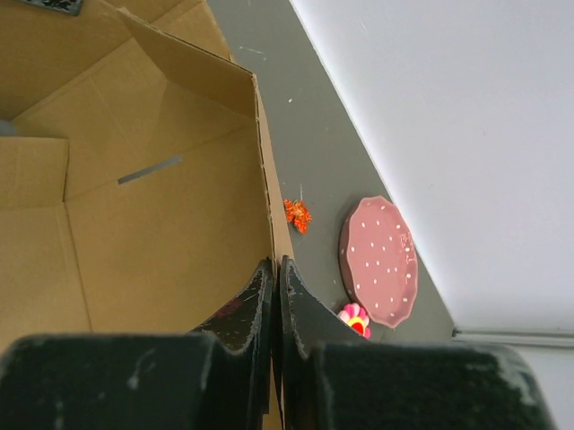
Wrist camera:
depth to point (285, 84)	18.7 inches
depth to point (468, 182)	22.1 inches
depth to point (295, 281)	4.5 inches
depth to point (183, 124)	7.6 inches
